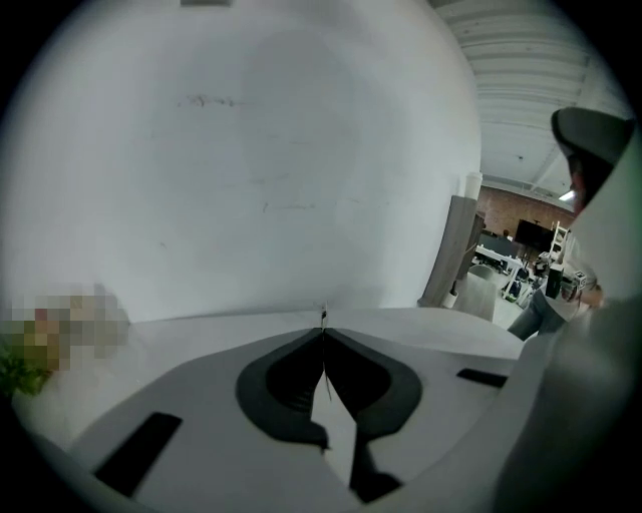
1. State how much farther from the camera pixel (244, 260) is than pixel (231, 185). In meters, please. Round it.
0.05 meters
2. Range to pixel (309, 246)? In meters, please. Round it.
0.28 meters
3. Find the distance between pixel (231, 185) and pixel (255, 254). In meters, please. Round it.
0.11 meters
4. When you look at this picture and think about how far things are from the camera, which would you say is nearer, pixel (255, 254) or pixel (336, 302)?
pixel (255, 254)
5. the camera and pixel (244, 214) less than 0.09 meters apart?
no
